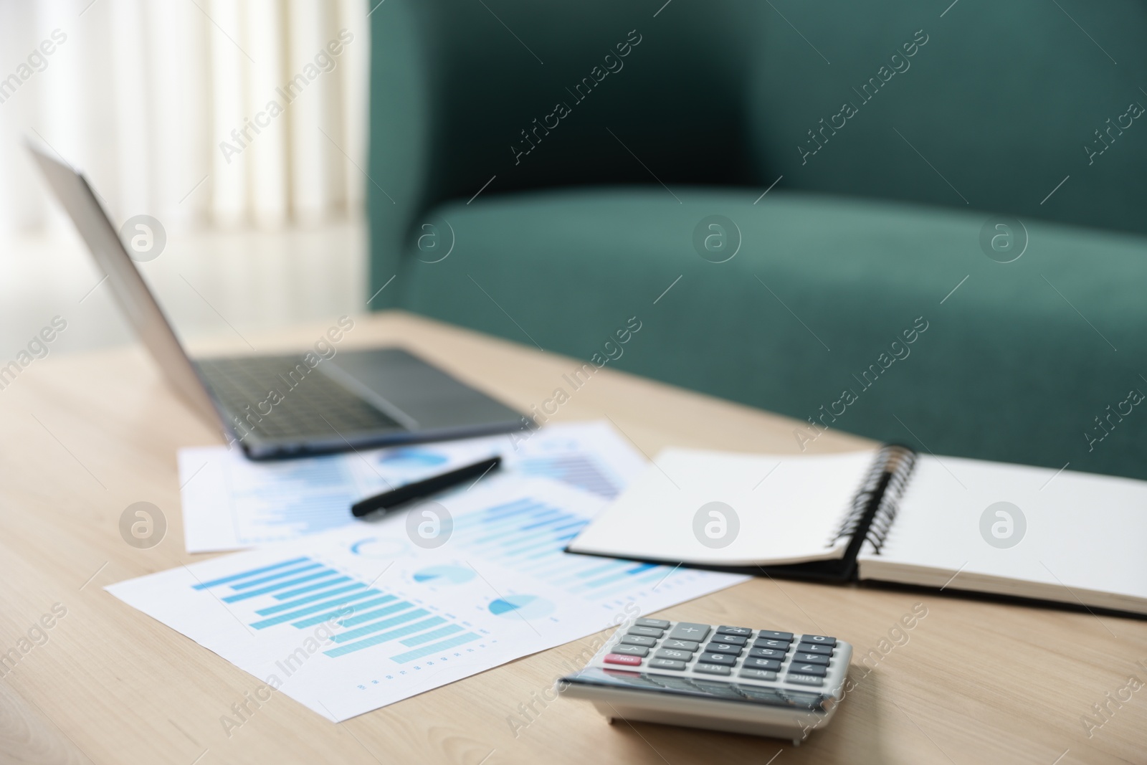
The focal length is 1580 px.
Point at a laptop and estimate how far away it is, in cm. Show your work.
Pixel: (287, 381)
Edge pixels: (29, 147), (531, 426)
Size in the image = sqrt((531 - 29)^2 + (426 - 147)^2) = 574 px
Actual size: about 36.0 cm
Distance from the camera = focal length * actual size / size in the image = 1580 * 36.0 / 574 = 99.1 cm
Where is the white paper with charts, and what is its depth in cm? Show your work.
Pixel: (410, 596)
Edge pixels: (116, 596), (745, 577)
Size in the image = sqrt((745 - 116)^2 + (596 - 577)^2) = 629 px
Actual size: about 29.0 cm
Distance from the camera = focal length * actual size / size in the image = 1580 * 29.0 / 629 = 72.8 cm
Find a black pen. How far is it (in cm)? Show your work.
Pixel: (422, 487)
Edge pixels: (351, 512), (500, 461)
Size in the image = sqrt((500 - 351)^2 + (512 - 461)^2) = 157 px
Actual size: about 8.3 cm
Distance from the camera = focal length * actual size / size in the image = 1580 * 8.3 / 157 = 83.5 cm
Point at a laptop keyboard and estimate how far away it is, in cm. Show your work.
Pixel: (295, 404)
Edge pixels: (196, 365), (401, 429)
Size in the image = sqrt((401 - 196)^2 + (429 - 365)^2) = 215 px
Actual size: about 13.7 cm
Distance from the camera = focal length * actual size / size in the image = 1580 * 13.7 / 215 = 100.7 cm
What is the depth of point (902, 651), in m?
0.697
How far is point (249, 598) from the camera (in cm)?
72.2
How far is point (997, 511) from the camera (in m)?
0.803
